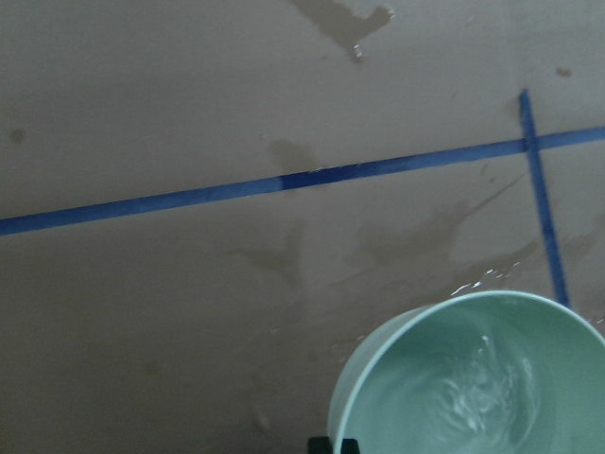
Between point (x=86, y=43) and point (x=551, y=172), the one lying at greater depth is point (x=551, y=172).
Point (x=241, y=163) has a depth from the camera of 28.8 cm.
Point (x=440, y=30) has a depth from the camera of 30.7 cm.
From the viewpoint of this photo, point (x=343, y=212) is 29.7 cm away.
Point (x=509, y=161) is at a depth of 31.4 cm.
